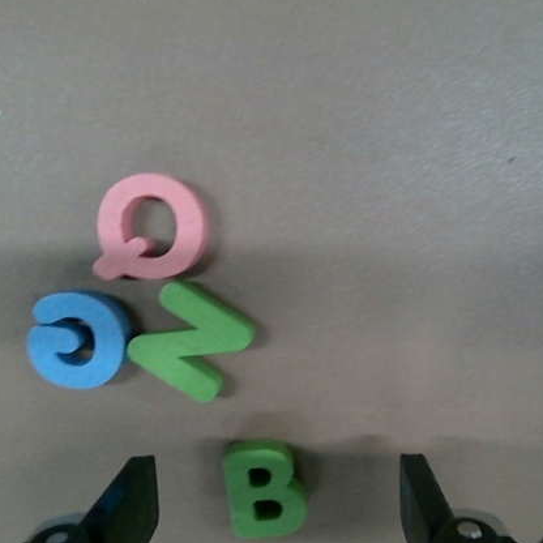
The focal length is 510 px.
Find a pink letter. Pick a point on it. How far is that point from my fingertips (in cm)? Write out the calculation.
Where the fingertips would meet: pixel (277, 471), depth ≈ 16.4 cm
Pink letter: pixel (123, 256), depth ≈ 15.5 cm
Ahead = object depth - fingertip depth = 15.5 - 16.4 = -0.9 cm
Right of the fingertips ≈ -4.7 cm
Down from the fingertips ≈ -6.9 cm
Total distance = √(ahead² + right² + down²) = √((-0.9)² + (-4.7)² + (-6.9)²) = 8.4 cm
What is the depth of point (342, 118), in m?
0.155
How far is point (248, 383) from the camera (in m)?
0.167
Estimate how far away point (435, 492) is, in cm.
12.8
